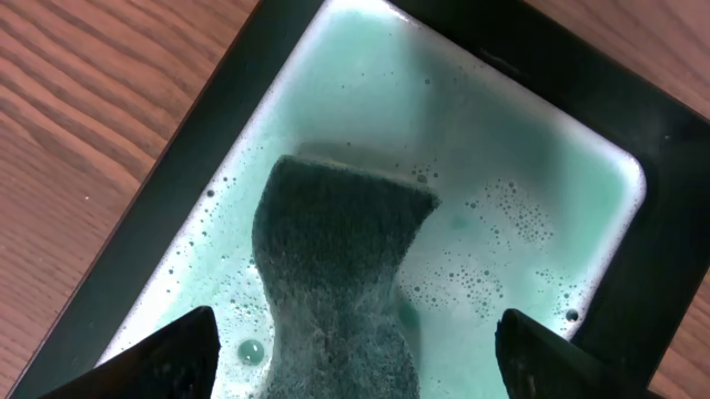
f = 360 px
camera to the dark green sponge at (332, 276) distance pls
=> Approximately 4.9 in.
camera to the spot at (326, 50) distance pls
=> Approximately 6.3 in.
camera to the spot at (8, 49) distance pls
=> Approximately 6.1 in.
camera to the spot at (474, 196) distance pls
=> Approximately 6.5 in.
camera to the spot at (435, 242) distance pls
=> Approximately 6.4 in.
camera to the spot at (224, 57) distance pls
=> Approximately 6.3 in.
